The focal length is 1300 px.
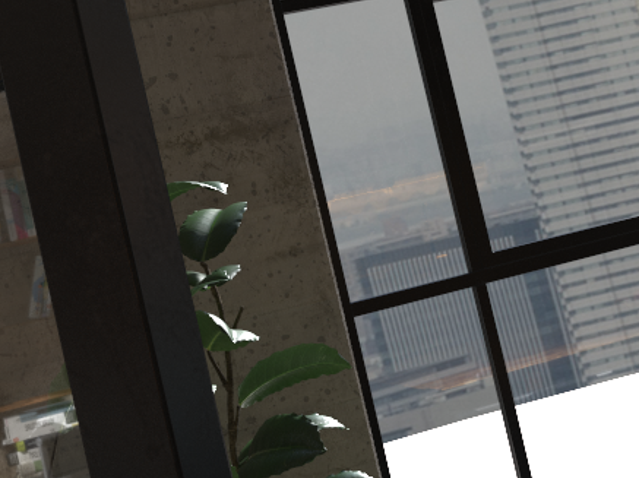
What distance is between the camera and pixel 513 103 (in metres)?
2.72

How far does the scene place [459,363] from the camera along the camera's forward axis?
2655 millimetres

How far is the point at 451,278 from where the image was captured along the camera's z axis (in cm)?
265

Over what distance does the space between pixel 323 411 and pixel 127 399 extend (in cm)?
202

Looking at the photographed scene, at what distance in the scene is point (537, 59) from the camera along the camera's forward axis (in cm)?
274

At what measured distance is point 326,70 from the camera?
2.61m

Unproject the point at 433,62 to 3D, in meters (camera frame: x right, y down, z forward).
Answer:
(0.24, -0.37, 2.66)

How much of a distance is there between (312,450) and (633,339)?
128cm

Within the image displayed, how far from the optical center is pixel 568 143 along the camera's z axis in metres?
2.74

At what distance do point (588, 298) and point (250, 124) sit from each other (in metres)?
0.82

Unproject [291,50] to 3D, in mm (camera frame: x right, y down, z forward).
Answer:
(-55, -376, 2568)

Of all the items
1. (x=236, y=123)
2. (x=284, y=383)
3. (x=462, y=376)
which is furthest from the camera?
(x=462, y=376)

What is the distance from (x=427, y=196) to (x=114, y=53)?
2.17 meters

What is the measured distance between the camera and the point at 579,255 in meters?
2.72

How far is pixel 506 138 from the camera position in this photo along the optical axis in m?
2.71

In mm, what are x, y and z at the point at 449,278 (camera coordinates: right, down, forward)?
(265, 80, 2648)

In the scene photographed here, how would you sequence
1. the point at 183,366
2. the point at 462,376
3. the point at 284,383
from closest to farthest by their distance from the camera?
the point at 183,366, the point at 284,383, the point at 462,376

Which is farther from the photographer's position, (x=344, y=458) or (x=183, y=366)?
(x=344, y=458)

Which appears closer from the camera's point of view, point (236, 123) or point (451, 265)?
point (236, 123)

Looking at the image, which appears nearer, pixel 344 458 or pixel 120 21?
pixel 120 21

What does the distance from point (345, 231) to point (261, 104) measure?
31 centimetres

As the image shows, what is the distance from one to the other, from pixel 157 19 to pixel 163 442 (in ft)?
6.68

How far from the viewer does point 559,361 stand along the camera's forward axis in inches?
107
